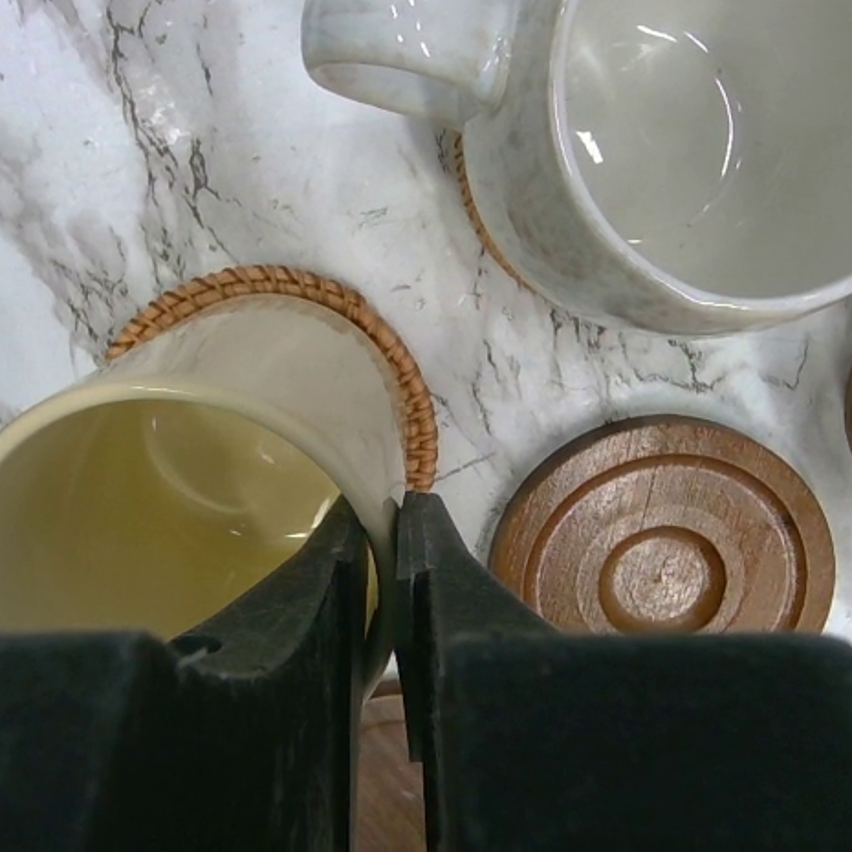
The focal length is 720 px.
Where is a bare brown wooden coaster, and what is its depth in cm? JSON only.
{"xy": [664, 523], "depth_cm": 22.5}
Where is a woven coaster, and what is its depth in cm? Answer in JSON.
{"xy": [187, 301], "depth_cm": 21.4}
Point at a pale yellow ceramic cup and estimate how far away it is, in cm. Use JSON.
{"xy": [138, 499], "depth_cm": 18.0}
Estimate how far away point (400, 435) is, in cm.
21.3
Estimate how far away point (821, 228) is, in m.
0.146
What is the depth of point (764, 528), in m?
0.224
